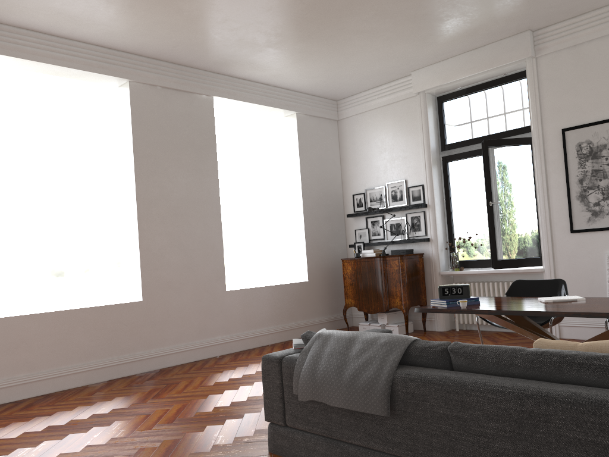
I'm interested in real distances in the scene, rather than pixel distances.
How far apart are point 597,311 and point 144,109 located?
5.58m

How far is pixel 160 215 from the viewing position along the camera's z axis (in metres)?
6.83

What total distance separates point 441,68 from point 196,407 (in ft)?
19.1

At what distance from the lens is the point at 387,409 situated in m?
2.75

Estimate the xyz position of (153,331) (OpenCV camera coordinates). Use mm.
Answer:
(-1906, 1154, 6640)

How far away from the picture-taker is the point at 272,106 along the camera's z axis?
828 centimetres

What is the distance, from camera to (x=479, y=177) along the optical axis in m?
7.81

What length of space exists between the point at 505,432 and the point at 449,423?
0.92 ft

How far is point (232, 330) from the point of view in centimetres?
749

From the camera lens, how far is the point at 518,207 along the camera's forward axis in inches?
281

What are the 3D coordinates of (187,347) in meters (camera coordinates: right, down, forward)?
(-1.55, 1.42, 6.94)

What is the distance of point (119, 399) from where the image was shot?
17.2 feet

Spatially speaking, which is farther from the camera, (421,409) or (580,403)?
(421,409)

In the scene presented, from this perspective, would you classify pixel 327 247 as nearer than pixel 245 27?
No

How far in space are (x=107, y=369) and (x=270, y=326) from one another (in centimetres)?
256

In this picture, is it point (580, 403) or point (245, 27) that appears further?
point (245, 27)

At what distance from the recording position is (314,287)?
28.6ft

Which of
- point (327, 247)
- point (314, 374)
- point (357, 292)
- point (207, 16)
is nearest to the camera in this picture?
point (314, 374)

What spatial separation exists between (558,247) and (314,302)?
148 inches

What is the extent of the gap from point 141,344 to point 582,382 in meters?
5.37

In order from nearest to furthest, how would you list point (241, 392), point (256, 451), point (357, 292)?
point (256, 451) → point (241, 392) → point (357, 292)

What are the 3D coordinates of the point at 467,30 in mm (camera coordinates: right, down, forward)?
(2061, -2659, 6681)

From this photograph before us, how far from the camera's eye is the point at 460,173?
316 inches
